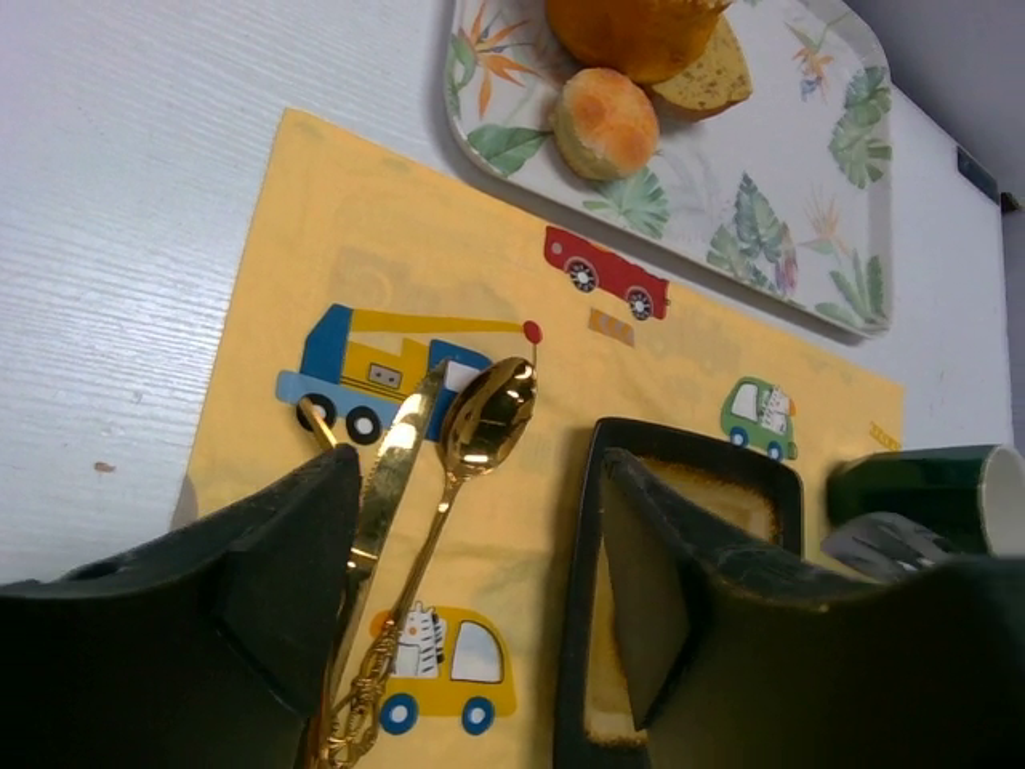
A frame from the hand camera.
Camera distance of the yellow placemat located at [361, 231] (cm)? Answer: The camera is 31.0 cm from the yellow placemat located at [361, 231].
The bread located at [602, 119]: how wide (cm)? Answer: It's about 6.3 cm across.
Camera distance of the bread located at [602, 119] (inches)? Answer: I'd estimate 13.9 in.
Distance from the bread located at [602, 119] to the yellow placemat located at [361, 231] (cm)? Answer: Best guess: 15.4 cm.
